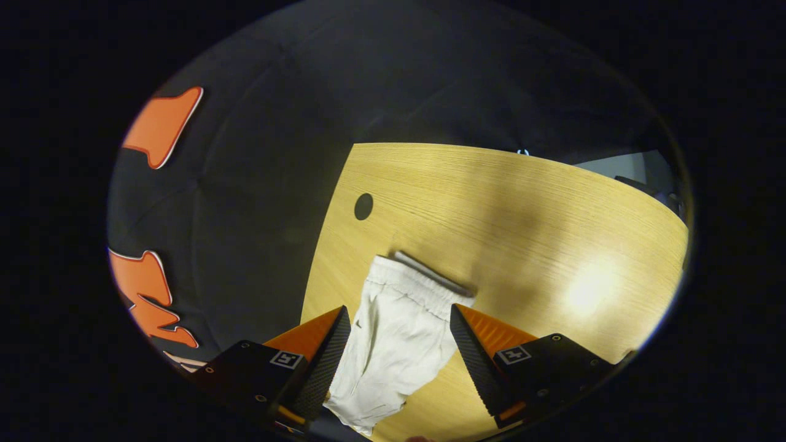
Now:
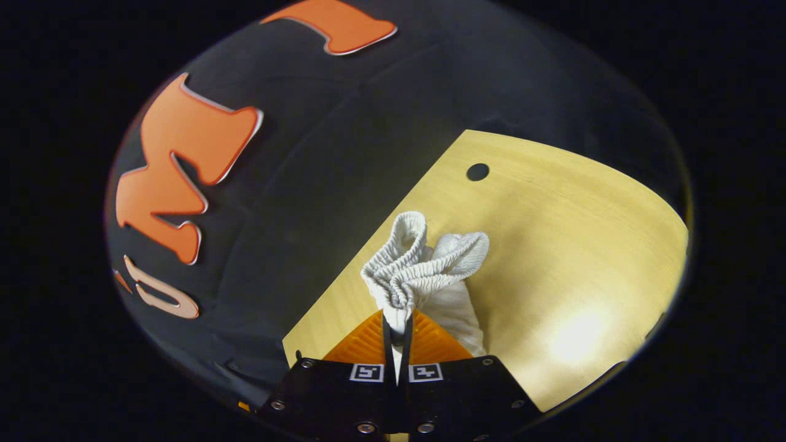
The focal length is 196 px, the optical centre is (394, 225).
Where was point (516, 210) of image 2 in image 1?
[413, 248]
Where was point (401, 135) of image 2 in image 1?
[278, 188]
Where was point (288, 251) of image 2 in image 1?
[246, 327]
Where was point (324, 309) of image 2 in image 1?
hidden
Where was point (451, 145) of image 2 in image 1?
[340, 170]
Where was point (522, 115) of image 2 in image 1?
[414, 101]
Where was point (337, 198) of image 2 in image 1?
[253, 273]
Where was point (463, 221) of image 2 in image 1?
[365, 270]
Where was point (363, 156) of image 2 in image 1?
[252, 227]
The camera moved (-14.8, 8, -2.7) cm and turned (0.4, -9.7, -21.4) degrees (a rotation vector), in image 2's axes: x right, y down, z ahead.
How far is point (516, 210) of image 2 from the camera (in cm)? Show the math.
Same point in image 1: (413, 248)
Lens distortion: too large to triangulate
Depth by eye ≈ 28.0 cm
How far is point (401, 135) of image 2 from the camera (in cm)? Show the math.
Same point in image 1: (278, 188)
Lens distortion: too large to triangulate
Depth by eye ≈ 41.4 cm
